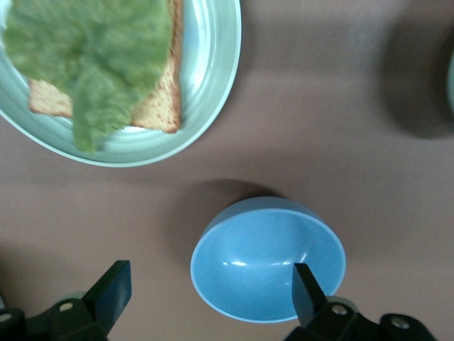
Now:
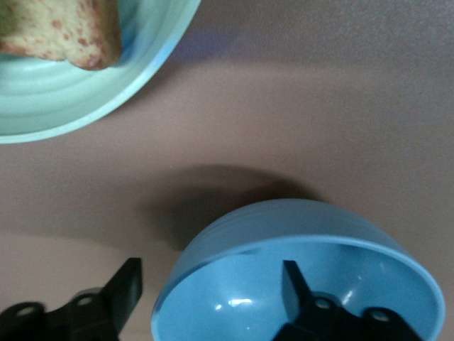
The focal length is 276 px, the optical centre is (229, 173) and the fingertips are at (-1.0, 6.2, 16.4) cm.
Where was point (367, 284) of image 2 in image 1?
[312, 250]
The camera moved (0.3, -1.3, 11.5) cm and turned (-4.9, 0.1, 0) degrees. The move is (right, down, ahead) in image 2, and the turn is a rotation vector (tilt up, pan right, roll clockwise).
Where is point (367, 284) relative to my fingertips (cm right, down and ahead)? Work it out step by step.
Match in image 1: (312, 250)
Lens distortion: small
Corrected for the turn = (312, 250) rotated by (4.9, -0.1, 0) degrees = (310, 225)
Parallax in y = 225 - 284 = -59 px
Pixels from centre = 225 - 173 = 52 px
Depth = (focal length * move down - pixels from centre * move ahead) / parallax = (276 * (-1.3) - 52 * 11.5) / (-59) = (-358.8 - 598) / (-59) = -956.8 / (-59) = 16.2 cm
Right of the camera = (x - centre x) * depth / focal length = (367 - 229) * 16.2 / 276 = 8.1 cm
Down from the camera = (y - centre y) * depth / focal length = (284 - 173) * 16.2 / 276 = 6.5 cm
Offset = (right, down, depth) - fingertips = (8.1, 6.5, 16.2) - (-1.0, 6.2, 16.4) = (9.1, 0.3, -0.2) cm
Between the fingers? no
